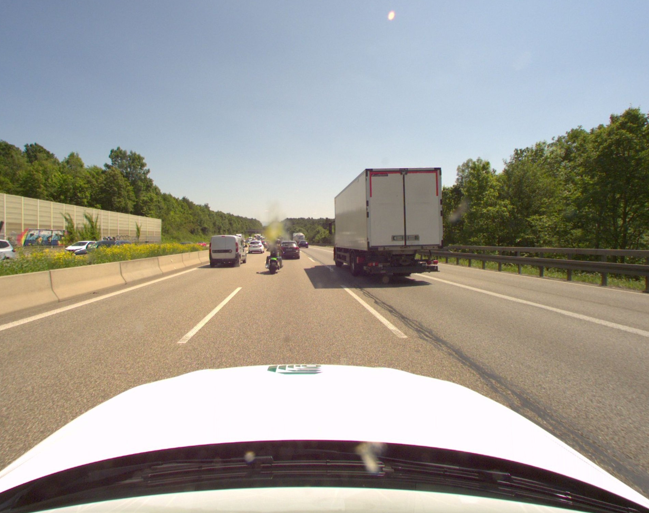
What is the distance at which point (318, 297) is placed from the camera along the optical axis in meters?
8.98

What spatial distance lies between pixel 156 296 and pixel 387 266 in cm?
743

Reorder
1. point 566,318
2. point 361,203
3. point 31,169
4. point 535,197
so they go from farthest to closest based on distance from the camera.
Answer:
point 31,169
point 535,197
point 361,203
point 566,318

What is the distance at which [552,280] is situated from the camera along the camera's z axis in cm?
1268

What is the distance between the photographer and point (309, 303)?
8056 millimetres

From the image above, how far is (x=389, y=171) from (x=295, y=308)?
596 cm

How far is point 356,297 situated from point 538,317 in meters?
3.89

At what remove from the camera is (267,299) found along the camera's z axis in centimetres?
853

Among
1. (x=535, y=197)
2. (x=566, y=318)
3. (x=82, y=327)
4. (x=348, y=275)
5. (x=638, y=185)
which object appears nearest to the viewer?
(x=82, y=327)

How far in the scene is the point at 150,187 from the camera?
223 feet

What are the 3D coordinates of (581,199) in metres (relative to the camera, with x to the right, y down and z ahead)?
(13.09, -2.95, 18.44)

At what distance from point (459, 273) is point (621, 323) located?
9074 millimetres

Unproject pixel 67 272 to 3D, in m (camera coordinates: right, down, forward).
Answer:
(-7.14, 0.44, 8.46)

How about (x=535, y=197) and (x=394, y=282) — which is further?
(x=535, y=197)

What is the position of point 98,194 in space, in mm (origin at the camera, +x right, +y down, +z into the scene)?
(-38303, -10255, 51373)

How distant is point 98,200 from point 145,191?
1471 cm

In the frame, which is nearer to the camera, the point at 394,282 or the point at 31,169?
the point at 394,282

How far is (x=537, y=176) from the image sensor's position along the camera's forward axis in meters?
28.3

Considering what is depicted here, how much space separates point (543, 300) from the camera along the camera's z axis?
8.67 m

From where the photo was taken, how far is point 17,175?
41.5 meters

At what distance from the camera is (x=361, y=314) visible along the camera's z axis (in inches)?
274

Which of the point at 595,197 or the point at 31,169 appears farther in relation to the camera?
the point at 31,169

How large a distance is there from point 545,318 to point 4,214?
3934 centimetres
